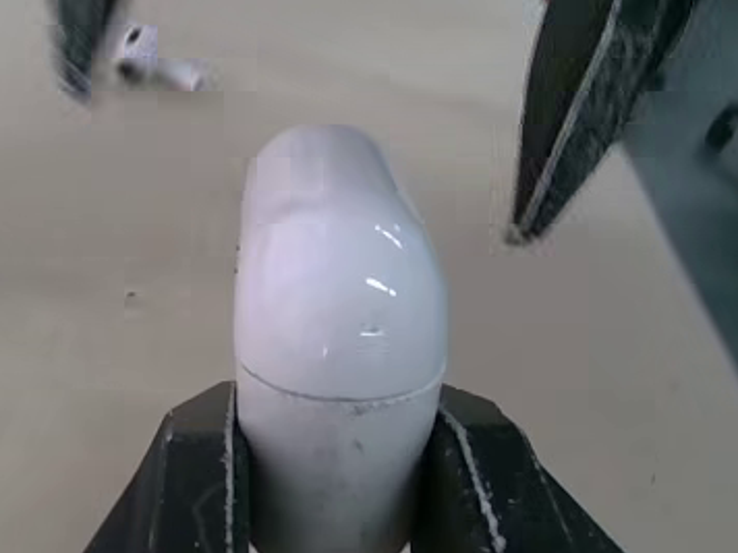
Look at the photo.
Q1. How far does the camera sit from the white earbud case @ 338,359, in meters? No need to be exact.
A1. 0.07 m

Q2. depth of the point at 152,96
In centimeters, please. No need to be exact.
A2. 25 cm

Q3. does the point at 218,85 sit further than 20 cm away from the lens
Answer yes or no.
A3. yes

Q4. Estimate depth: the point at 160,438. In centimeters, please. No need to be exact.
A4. 7 cm

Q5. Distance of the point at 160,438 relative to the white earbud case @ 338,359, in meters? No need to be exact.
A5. 0.02 m

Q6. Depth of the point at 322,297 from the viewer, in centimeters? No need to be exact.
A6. 7 cm

